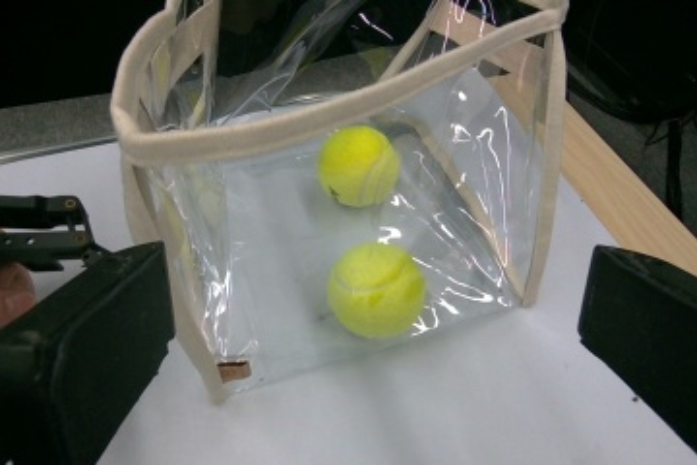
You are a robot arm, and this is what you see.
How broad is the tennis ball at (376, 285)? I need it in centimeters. Around 6 centimeters.
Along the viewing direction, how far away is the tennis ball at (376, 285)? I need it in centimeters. Around 27 centimeters.
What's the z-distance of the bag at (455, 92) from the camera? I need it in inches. Around 18 inches.
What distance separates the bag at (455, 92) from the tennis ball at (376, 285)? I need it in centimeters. Around 29 centimeters.
